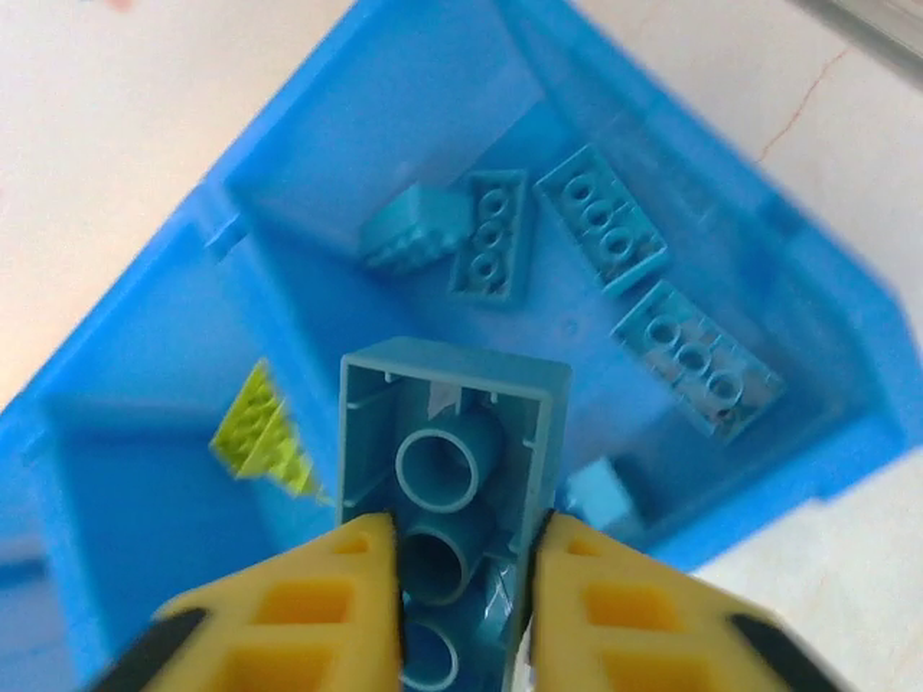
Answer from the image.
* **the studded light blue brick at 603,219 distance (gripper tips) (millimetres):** 197
